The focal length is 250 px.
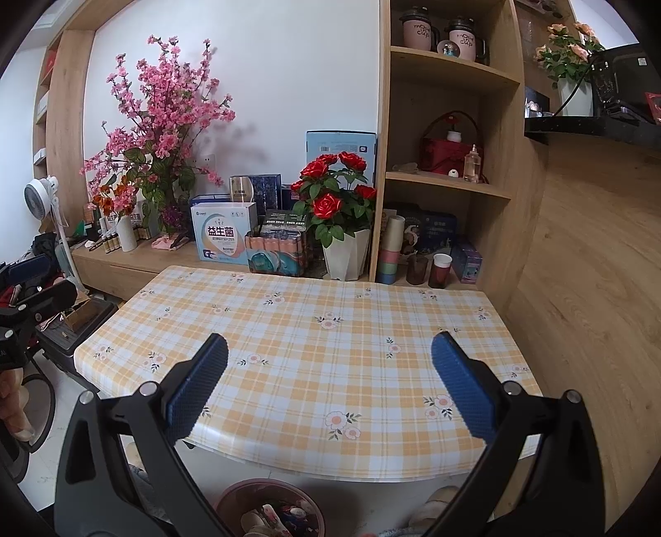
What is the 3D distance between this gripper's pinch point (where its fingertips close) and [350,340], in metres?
0.477

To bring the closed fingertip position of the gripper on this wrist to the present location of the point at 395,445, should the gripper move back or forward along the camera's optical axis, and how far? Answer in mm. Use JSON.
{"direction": "forward", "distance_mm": 212}

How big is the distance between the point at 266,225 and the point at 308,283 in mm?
312

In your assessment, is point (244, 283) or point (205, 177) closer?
point (244, 283)

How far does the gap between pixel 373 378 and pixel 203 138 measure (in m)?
1.243

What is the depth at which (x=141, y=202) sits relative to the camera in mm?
1077

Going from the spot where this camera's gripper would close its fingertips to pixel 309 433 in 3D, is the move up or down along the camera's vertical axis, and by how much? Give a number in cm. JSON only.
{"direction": "down", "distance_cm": 25.1}

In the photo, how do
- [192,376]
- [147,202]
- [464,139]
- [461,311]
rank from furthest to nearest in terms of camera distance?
[147,202] > [464,139] > [461,311] > [192,376]

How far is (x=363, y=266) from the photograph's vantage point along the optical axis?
0.890 m

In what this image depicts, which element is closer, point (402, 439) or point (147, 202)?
point (402, 439)

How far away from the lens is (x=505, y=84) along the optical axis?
0.498 meters

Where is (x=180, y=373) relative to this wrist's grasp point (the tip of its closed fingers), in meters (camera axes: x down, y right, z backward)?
(0.004, -0.057, 0.053)

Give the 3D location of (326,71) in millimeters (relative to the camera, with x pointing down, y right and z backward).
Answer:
(-803, -19, -831)

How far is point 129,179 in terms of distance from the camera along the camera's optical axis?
2.763ft

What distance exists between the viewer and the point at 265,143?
1014 millimetres

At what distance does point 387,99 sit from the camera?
55.8 cm

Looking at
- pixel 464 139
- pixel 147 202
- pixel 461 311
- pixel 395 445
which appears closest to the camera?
pixel 395 445

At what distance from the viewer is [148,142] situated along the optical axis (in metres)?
0.820

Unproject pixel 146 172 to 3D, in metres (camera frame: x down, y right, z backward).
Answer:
(-0.426, -0.843, -0.884)

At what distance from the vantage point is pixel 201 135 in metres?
1.026

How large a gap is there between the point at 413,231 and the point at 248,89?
0.955 meters

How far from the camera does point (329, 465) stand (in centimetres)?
31.5

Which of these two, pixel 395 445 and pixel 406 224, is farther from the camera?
pixel 406 224

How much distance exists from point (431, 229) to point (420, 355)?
0.602 meters

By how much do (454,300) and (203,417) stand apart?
2.434ft

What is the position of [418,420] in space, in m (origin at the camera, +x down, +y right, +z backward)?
(0.284, 0.161, -0.383)

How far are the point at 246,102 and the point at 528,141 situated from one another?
111.4 centimetres
